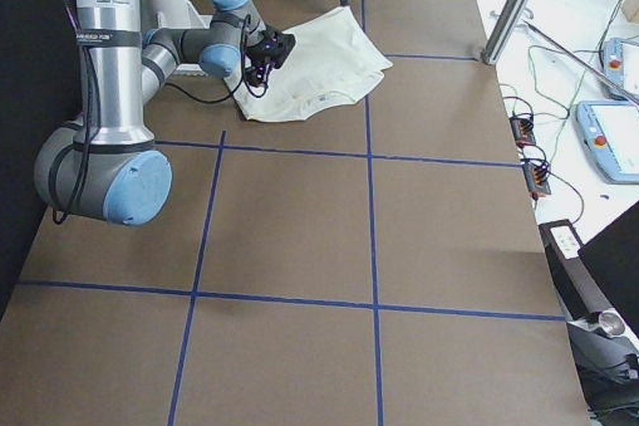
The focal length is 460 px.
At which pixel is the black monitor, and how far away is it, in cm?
(637, 263), 86.8 cm
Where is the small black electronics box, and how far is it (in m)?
(521, 127), 1.376 m
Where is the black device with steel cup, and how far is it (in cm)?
(618, 377), 97.8 cm
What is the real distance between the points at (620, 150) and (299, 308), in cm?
106.0
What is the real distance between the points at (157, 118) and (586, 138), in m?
1.257
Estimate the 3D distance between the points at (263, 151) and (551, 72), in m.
1.049
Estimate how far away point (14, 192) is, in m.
1.079
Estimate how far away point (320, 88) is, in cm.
137.0
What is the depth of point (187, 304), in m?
1.005
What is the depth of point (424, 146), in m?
1.255
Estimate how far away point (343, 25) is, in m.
1.513
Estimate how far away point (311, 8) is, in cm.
158.9
